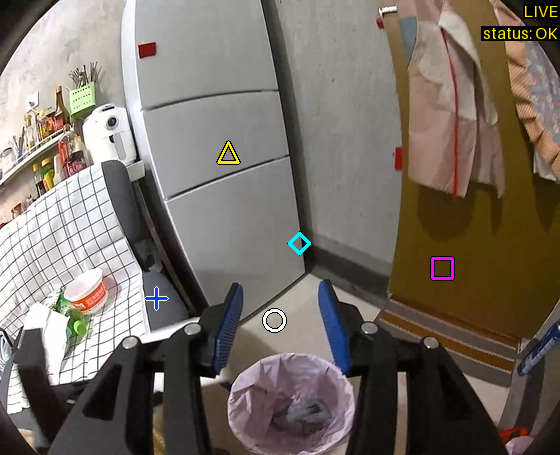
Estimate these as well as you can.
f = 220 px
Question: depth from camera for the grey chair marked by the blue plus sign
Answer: 38.8cm

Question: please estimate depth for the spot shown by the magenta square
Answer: 54.4cm

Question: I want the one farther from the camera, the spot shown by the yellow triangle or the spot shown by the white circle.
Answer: the spot shown by the white circle

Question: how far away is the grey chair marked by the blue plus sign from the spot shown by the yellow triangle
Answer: 45.5cm

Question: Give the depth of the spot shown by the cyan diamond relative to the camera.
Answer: 95.9cm

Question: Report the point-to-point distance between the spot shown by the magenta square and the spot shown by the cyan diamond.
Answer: 60.6cm

